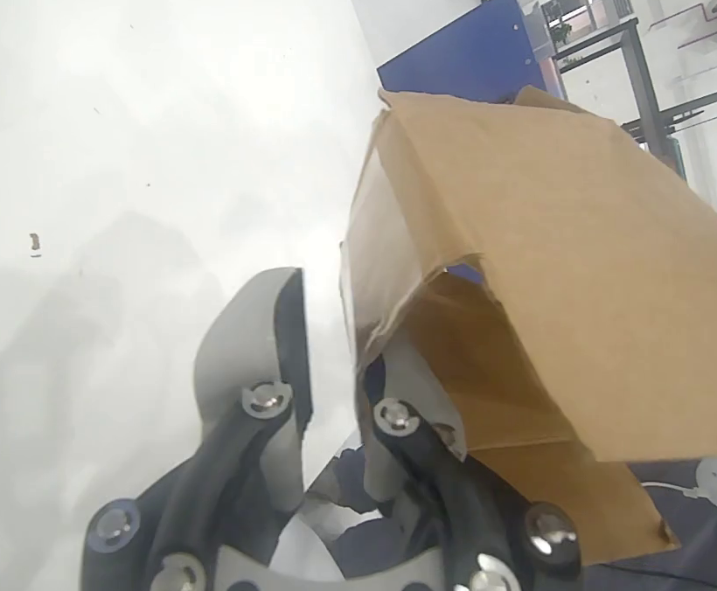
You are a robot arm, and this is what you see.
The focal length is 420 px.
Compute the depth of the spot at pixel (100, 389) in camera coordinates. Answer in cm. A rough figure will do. 19 cm
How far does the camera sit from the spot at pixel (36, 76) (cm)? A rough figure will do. 20 cm
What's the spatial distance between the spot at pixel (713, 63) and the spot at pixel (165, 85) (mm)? 7614 mm
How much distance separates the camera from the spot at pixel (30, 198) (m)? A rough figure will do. 0.19 m
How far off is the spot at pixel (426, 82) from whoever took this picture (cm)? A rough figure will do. 64 cm
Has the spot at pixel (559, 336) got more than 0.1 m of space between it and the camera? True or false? false
